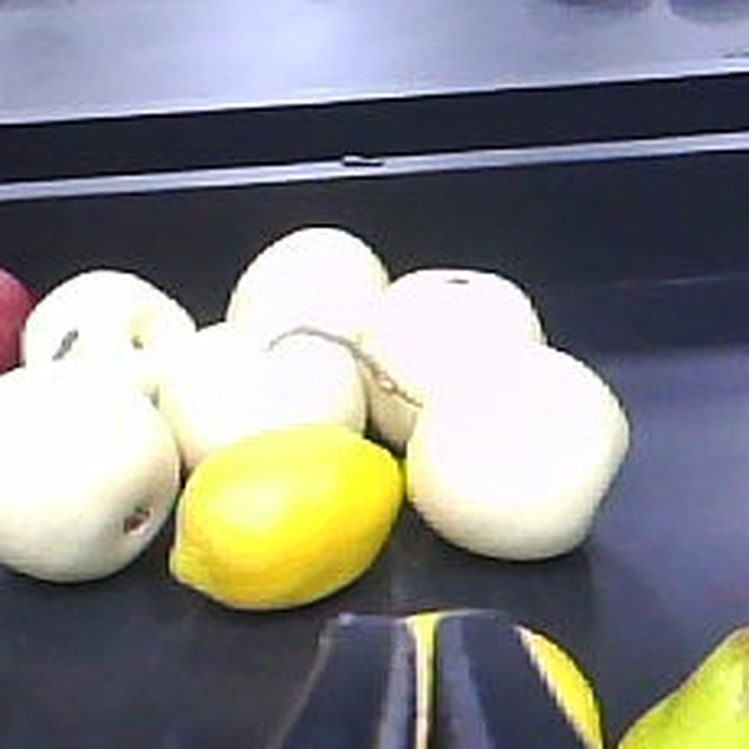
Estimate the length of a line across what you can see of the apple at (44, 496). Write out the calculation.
Physical size ≈ 8.1 cm
Edges: (0, 563), (121, 381)
Apparent size = √((121 − 0)² + (563 − 381)²) = 219 px
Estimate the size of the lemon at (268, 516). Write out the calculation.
Physical size ≈ 8.1 cm
Edges: (177, 516), (395, 516)
Apparent size = 395 − 177 = 218 px
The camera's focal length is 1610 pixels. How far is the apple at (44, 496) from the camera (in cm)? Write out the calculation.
Distance from the camera = focal length × physical size ÷ apparent size = 1610 × 8.1 ÷ 219 = 59.5 cm
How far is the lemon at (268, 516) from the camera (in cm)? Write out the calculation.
Distance from the camera = focal length × physical size ÷ apparent size = 1610 × 8.1 ÷ 218 = 59.8 cm
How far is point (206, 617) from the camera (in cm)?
60.4
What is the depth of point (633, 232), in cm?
83.4
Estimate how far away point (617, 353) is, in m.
0.778
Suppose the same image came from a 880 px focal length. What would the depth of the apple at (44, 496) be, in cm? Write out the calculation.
Distance from the camera = focal length × physical size ÷ apparent size = 880 × 8.1 ÷ 219 = 32.5 cm
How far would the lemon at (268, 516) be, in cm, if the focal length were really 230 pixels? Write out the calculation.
Distance from the camera = focal length × physical size ÷ apparent size = 230 × 8.1 ÷ 218 = 8.5 cm
